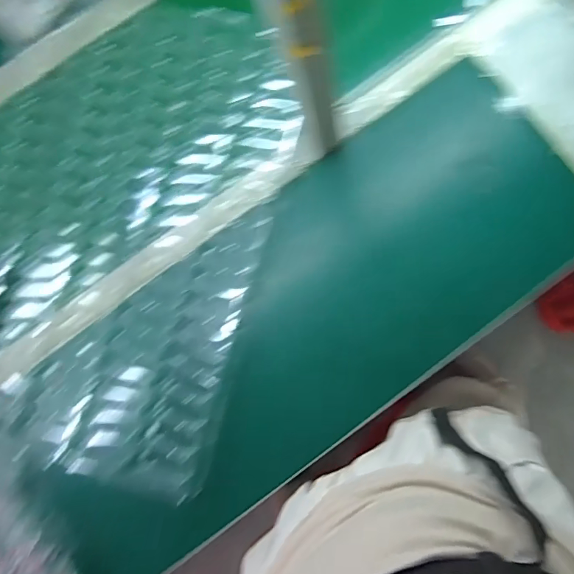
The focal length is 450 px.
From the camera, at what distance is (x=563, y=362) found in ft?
3.801

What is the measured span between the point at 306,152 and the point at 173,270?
0.228 metres

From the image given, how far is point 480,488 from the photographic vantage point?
14.57 inches

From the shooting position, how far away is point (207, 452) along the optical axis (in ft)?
1.817

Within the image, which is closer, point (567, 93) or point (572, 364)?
point (567, 93)

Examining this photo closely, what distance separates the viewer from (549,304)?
45.58 inches

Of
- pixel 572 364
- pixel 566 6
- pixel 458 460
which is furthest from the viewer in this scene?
pixel 572 364

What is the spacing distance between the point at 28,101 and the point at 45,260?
0.684 feet

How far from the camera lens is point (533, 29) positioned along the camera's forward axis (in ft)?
1.835

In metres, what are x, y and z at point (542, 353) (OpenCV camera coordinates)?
(0.721, 0.187, 1.175)

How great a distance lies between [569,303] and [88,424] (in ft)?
3.778

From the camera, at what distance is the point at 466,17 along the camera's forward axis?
1.925 feet

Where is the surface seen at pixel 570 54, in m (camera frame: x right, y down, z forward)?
(0.384, -0.314, 0.560)

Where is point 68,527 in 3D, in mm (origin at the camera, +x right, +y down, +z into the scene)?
(-247, 280, 564)

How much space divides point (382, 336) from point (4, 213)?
0.548m

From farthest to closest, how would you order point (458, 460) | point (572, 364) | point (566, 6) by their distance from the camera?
point (572, 364) > point (566, 6) > point (458, 460)

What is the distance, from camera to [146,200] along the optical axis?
633 millimetres

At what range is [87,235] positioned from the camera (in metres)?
0.628

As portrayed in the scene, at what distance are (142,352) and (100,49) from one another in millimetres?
411

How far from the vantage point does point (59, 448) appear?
1.893ft

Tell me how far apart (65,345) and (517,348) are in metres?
1.103

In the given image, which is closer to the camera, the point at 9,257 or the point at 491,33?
the point at 491,33

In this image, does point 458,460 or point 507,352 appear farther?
point 507,352
